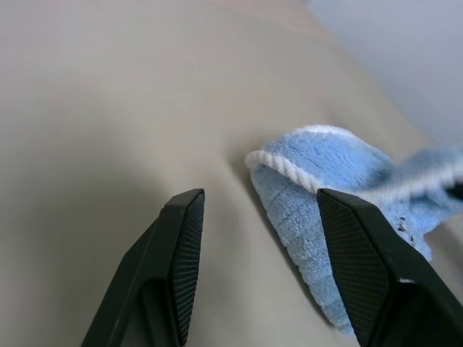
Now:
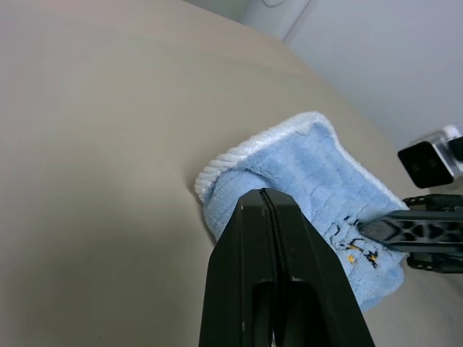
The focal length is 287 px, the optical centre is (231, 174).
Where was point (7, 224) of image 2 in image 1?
[12, 174]
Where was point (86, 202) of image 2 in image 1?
[91, 158]
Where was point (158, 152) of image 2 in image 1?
[164, 113]
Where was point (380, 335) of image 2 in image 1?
hidden
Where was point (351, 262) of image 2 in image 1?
hidden
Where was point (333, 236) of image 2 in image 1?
hidden
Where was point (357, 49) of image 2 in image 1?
[374, 20]
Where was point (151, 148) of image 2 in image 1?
[157, 108]
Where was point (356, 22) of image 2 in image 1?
out of view
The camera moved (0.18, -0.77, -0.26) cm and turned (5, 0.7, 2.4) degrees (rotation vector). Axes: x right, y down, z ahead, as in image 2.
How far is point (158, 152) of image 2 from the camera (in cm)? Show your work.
Same point in image 1: (164, 113)
Lens distortion: small
Corrected for the turn = (164, 113) rotated by (-5, -0.7, -2.4) degrees = (159, 141)
Disparity in y = 141 - 152 = -11 px
Pixels from centre = 141 - 174 = -33 px
Depth = (focal length × move down - pixels from centre × move ahead) / disparity = (287 × (-0.77) - (-33) × (-0.26)) / (-11) = (-220.99 - 8.58) / (-11) = -229.57 / (-11) = 20.9 cm
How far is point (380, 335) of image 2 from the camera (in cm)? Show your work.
Same point in image 1: hidden, so can't triangulate
Estimated depth ≈ 21.8 cm
